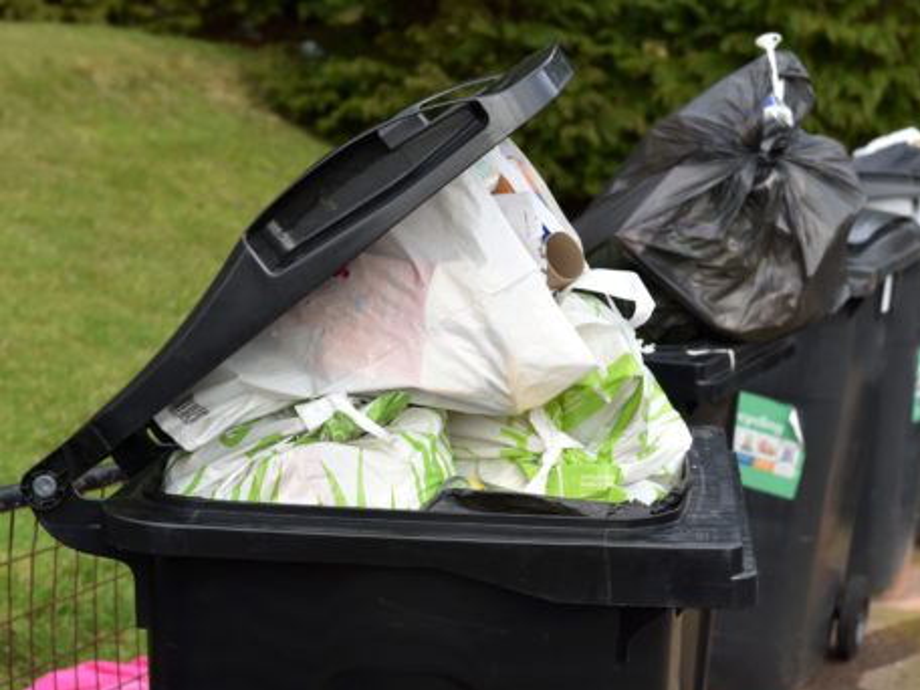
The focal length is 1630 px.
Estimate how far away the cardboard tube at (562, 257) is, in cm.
274.6
